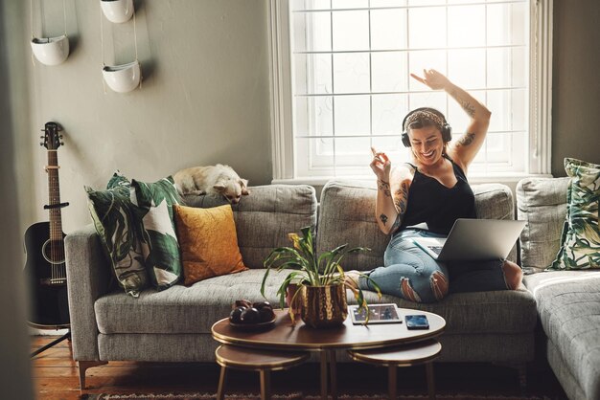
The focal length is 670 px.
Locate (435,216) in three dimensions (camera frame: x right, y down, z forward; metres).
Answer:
(0.65, 0.08, 3.19)

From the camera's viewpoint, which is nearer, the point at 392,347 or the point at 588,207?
the point at 392,347

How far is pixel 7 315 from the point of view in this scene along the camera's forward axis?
0.27m

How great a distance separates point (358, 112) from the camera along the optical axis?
3.89m

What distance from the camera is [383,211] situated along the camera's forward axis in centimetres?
327

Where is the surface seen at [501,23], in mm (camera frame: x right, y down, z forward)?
(1137, -996, 3764)

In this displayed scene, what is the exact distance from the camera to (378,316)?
2354 mm

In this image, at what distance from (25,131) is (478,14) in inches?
149

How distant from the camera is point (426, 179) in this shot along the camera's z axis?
10.6 feet

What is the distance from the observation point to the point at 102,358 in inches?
118

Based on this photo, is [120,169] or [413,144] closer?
[413,144]

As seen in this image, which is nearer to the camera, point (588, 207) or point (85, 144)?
point (588, 207)

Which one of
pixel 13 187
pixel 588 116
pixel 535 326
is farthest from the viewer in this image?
pixel 588 116

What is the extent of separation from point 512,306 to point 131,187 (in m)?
1.77

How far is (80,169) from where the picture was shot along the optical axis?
13.0 ft

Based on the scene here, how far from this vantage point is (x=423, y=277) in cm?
281

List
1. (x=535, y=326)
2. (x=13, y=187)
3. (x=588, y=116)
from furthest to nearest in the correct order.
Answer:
1. (x=588, y=116)
2. (x=535, y=326)
3. (x=13, y=187)

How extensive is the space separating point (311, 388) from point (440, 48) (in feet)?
6.59

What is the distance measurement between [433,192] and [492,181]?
65cm

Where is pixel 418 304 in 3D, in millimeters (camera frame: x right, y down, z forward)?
(500, 443, 2820)

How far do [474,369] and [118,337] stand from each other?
1657 mm

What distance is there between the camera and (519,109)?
3.77m

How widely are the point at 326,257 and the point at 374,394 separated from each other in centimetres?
76
